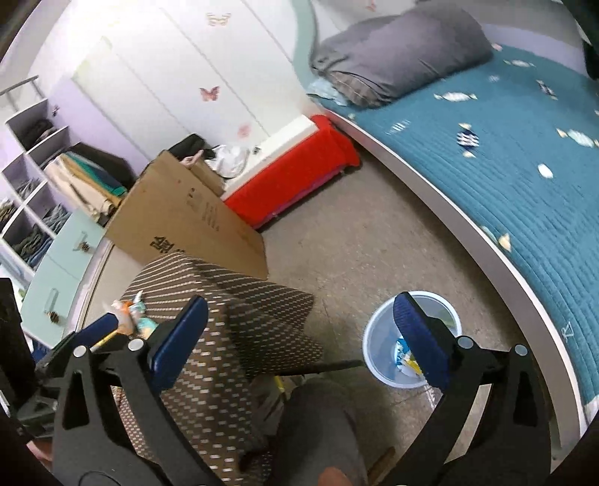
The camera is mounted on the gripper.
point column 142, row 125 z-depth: 1157 mm.
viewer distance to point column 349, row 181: 1335 mm.
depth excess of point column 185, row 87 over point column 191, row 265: 809 mm.
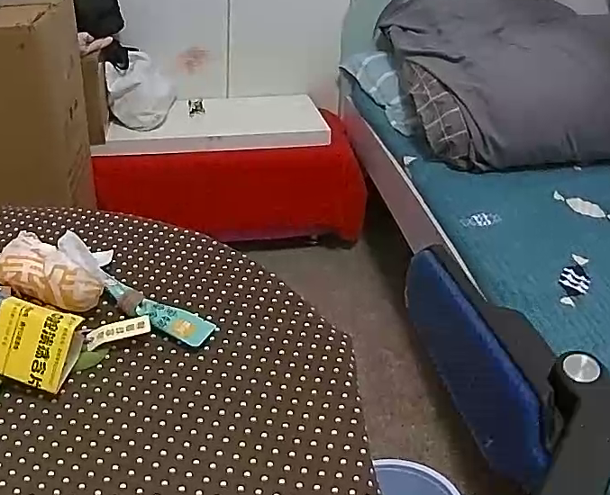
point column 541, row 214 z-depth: 1170 mm.
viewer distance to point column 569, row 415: 77 mm.
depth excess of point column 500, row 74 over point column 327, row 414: 859 mm.
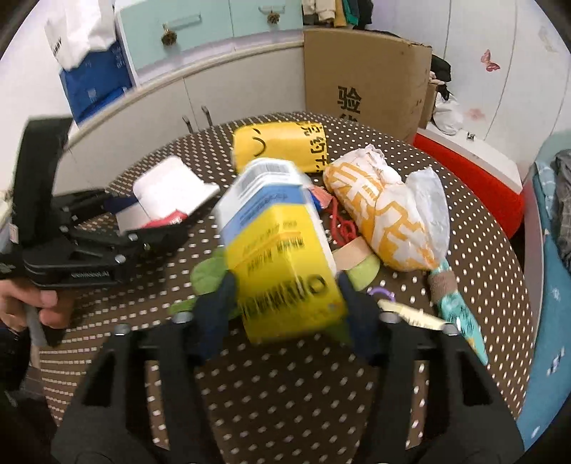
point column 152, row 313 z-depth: 139 mm.
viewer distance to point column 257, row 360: 117 mm.
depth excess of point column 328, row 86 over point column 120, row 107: 344 mm.
